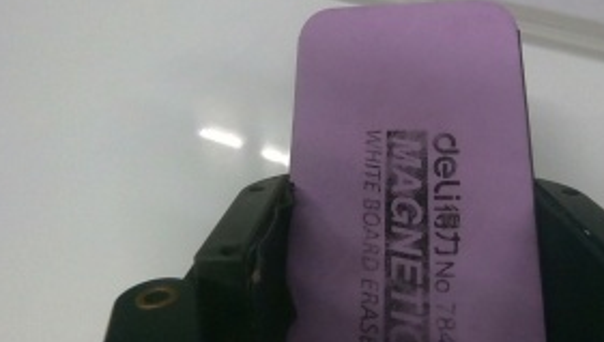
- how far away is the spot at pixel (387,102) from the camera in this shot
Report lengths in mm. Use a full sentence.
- The spot at pixel (387,102) is at a depth of 90 mm.
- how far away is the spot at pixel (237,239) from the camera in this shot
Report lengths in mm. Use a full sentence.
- The spot at pixel (237,239) is at a depth of 74 mm.
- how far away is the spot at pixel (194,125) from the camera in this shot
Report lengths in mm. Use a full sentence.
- The spot at pixel (194,125) is at a depth of 187 mm.
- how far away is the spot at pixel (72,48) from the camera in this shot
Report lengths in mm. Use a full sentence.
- The spot at pixel (72,48) is at a depth of 217 mm.
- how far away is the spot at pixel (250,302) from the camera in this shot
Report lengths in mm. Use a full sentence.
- The spot at pixel (250,302) is at a depth of 70 mm.
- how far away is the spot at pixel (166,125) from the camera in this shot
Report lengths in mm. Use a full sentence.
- The spot at pixel (166,125) is at a depth of 189 mm.
